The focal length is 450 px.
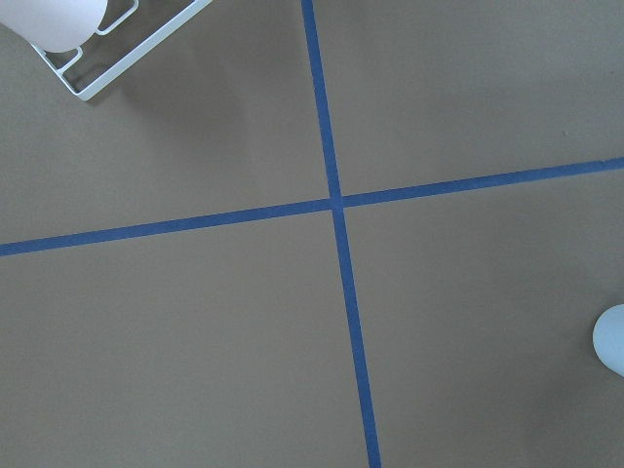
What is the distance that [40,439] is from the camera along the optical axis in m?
0.38

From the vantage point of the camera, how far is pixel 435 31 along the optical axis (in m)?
0.40

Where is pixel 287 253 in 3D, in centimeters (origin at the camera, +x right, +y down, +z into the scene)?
(-2.2, 1.5, 38.7)

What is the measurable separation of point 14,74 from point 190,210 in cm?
19.9

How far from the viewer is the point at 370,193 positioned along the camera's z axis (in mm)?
390

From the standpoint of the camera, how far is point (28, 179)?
390 mm

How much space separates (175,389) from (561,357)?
32.4 centimetres

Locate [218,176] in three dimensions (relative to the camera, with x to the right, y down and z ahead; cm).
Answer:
(-8.1, -5.1, 39.1)

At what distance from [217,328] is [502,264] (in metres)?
0.25

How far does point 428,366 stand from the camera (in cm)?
38.0

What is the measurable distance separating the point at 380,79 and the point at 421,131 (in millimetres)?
58

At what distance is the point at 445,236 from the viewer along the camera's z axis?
388mm

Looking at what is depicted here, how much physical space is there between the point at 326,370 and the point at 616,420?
0.25 metres

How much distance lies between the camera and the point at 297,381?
1.245 ft

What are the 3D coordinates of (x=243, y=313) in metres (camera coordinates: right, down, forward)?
(-0.058, 0.065, 0.383)

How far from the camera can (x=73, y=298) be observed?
384mm

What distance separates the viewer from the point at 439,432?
37.7 centimetres

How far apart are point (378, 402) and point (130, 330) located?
0.22 meters

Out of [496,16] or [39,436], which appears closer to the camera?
[39,436]
